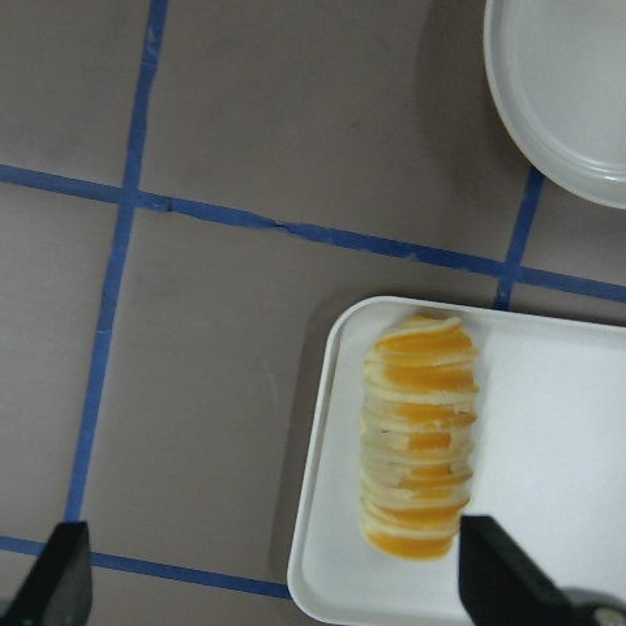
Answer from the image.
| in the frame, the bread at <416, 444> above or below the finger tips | above |
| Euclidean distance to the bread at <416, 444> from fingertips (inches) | 8.4 |
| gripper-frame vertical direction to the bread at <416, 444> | down |
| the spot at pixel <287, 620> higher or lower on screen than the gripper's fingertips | lower |
